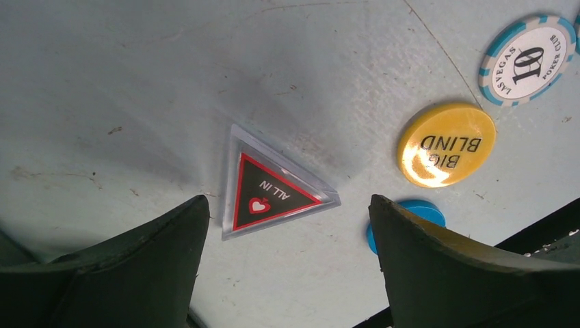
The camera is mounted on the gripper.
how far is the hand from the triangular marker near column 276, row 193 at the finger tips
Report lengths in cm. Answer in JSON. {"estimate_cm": 0.8}
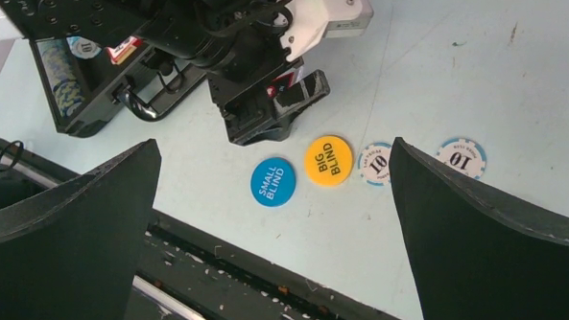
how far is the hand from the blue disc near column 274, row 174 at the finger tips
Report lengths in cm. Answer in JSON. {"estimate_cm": 28.7}
